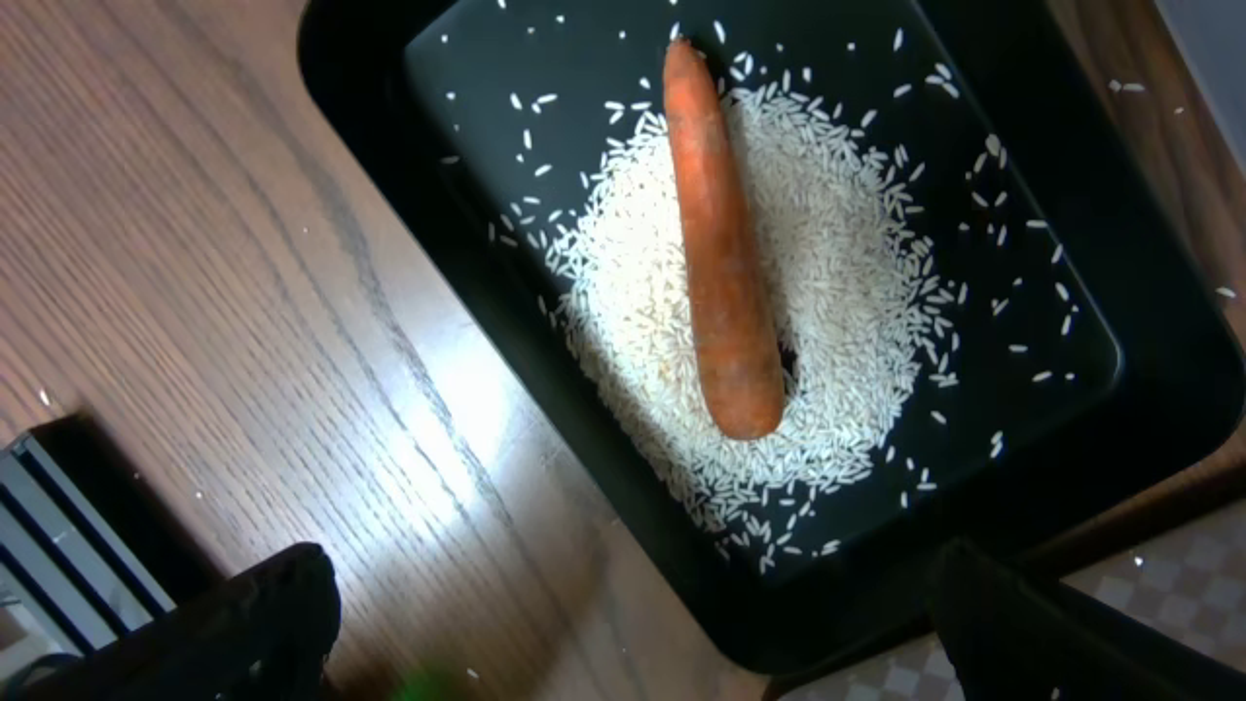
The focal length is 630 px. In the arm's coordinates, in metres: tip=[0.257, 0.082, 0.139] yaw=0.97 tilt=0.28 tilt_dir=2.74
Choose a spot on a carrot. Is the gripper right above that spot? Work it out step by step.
Carrot: at (732, 328)
Where the gripper would land: (646, 369)
Offset right in the picture ~ 0.028 m
Offset up in the picture ~ 0.021 m
Picture right, in the arm's axes = (cos(yaw), sin(yaw)) = (cos(0.97), sin(0.97)) = (0.565, 0.825)
Picture up, in the arm's axes = (-sin(yaw), cos(yaw)) = (-0.825, 0.565)
Move = offset right * picture right + offset up * picture up = 0.028 * (0.565, 0.825) + 0.021 * (-0.825, 0.565) = (-0.002, 0.035) m
New position = tip + move = (0.257, 0.082) + (-0.002, 0.035) = (0.255, 0.117) m
Distance to move = sqrt((-0.002)**2 + 0.035**2) = 0.035 m
Lined up (within 0.02 m)? 0.035 >= 0.02, so no
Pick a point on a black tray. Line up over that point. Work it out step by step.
Black tray: at (1149, 351)
Where the gripper would land: (646, 369)
Offset right in the picture ~ 0.172 m
Offset up in the picture ~ 0.012 m
Picture right, in the arm's axes = (cos(yaw), sin(yaw)) = (cos(0.97), sin(0.97)) = (0.565, 0.825)
Picture up, in the arm's axes = (-sin(yaw), cos(yaw)) = (-0.825, 0.565)
Move = offset right * picture right + offset up * picture up = 0.172 * (0.565, 0.825) + 0.012 * (-0.825, 0.565) = (0.087, 0.149) m
New position = tip + move = (0.257, 0.082) + (0.087, 0.149) = (0.344, 0.231) m
Distance to move = sqrt(0.087**2 + 0.149**2) = 0.173 m
Lined up to begin with (within 0.02 m)? 0.173 >= 0.02, so no
